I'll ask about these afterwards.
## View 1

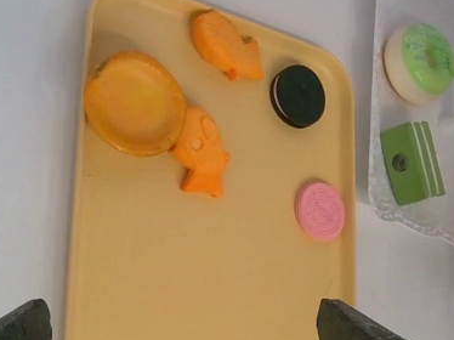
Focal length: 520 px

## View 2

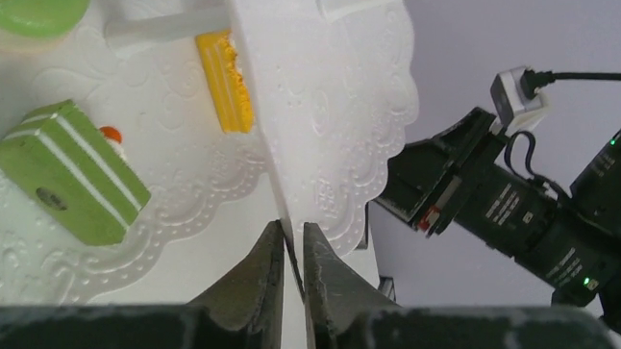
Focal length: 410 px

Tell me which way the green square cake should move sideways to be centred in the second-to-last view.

Left

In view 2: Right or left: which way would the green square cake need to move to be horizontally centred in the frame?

Right

